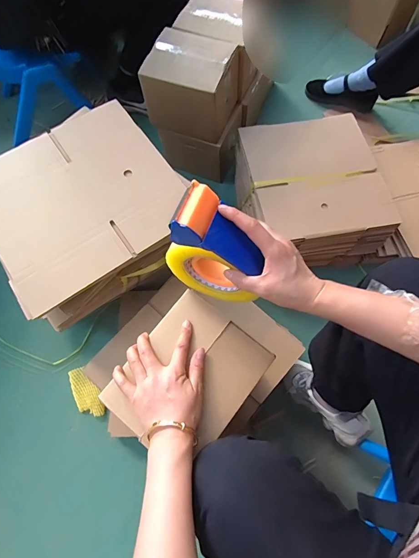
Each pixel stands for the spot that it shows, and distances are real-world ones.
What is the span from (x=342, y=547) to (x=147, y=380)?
267mm

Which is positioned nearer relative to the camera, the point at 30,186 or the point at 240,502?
the point at 240,502

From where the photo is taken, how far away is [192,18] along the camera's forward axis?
0.80 m

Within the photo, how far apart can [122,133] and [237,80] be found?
0.39 m

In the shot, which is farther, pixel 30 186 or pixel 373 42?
pixel 373 42

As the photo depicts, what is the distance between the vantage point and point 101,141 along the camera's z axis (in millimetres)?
632

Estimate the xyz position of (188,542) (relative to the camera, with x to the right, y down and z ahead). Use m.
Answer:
(-0.020, 0.251, 0.309)

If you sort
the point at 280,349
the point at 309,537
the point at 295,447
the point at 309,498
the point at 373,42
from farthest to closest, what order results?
the point at 373,42
the point at 295,447
the point at 280,349
the point at 309,498
the point at 309,537

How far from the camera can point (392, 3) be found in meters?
1.12

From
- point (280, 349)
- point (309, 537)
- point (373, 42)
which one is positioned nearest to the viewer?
point (309, 537)

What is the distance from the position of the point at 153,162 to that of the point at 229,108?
36.7 centimetres

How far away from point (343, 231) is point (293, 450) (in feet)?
1.70

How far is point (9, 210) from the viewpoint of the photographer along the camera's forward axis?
22.34 inches

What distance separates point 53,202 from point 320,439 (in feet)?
2.47

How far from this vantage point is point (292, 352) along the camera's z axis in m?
0.68

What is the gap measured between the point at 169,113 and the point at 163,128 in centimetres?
5.8

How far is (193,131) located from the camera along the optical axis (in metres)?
0.86

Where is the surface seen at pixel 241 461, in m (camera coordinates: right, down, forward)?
(0.034, 0.194, 0.347)

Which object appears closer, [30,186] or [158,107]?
[30,186]

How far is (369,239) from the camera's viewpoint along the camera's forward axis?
0.79 metres

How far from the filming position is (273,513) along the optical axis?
0.32m

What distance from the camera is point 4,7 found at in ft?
2.38

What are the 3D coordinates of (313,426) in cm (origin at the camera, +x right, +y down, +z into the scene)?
(24.1, 34.2, 76.3)
